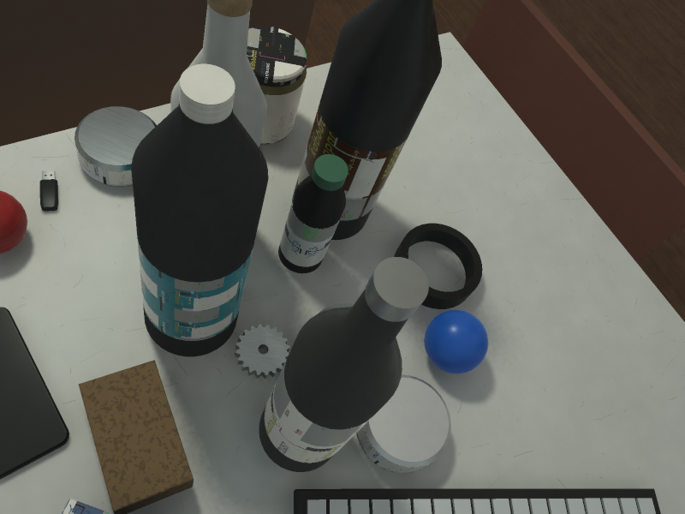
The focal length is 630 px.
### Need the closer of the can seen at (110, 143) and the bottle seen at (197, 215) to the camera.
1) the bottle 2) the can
1

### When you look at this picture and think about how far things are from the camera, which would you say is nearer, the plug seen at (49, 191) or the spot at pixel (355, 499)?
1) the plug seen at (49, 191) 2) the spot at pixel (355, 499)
2

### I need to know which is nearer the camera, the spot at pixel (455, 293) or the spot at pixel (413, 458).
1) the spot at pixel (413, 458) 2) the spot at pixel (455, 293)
1

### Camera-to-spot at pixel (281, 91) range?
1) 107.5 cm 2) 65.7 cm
2

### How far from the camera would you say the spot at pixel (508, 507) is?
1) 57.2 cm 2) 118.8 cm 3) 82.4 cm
1

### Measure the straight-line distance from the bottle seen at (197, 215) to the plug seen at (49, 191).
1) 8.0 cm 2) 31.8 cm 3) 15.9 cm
2

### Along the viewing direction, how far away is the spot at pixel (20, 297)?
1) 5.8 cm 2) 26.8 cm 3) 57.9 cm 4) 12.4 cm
3

